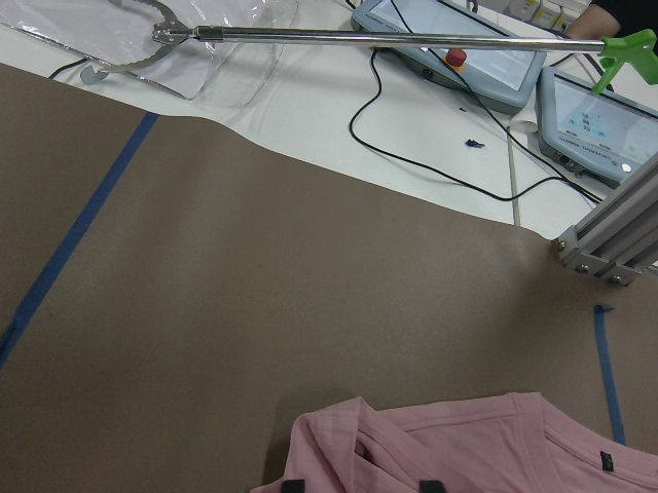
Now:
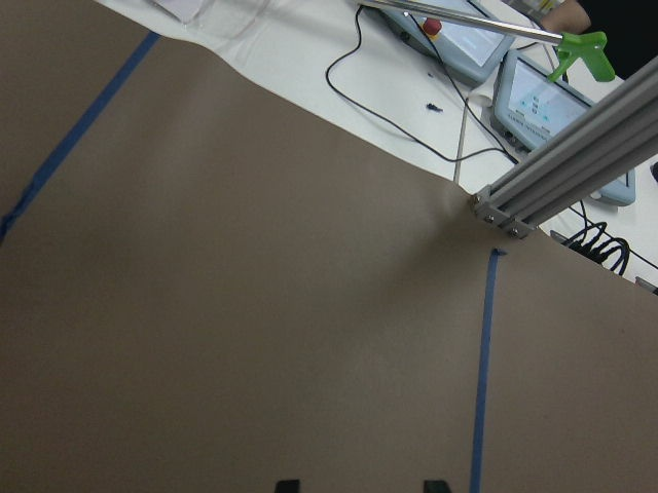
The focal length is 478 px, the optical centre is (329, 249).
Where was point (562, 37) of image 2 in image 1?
[604, 43]
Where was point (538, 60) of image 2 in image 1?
[575, 73]
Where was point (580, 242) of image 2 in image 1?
out of view
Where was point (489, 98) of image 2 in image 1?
[533, 122]
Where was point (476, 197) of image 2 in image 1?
[559, 243]
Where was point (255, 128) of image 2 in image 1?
[281, 205]
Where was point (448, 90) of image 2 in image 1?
[486, 122]
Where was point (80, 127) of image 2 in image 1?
[70, 241]
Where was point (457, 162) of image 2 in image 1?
[513, 201]
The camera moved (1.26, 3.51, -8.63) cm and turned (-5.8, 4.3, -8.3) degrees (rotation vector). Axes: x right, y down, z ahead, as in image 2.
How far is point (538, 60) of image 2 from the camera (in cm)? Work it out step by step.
In image 1: (575, 73)
Lens distortion: small
With the camera's turn undone = (575, 73) rotated by (5.8, -4.3, 8.3) degrees = (566, 59)
Parallax in x = 566 - 538 = 28 px
Pixels from centre = 566 - 329 = 237 px
Depth = (focal length × move right - pixels from centre × move ahead) / parallax = (478 × 1.26 - 237 × (-8.63)) / 28 = (602.28 - (-2045.31)) / 28 = 2647.59 / 28 = 94.6 cm
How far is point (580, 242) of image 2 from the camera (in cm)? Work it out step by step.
In image 1: out of view, so can't triangulate
Estimated depth ≈ 66.3 cm
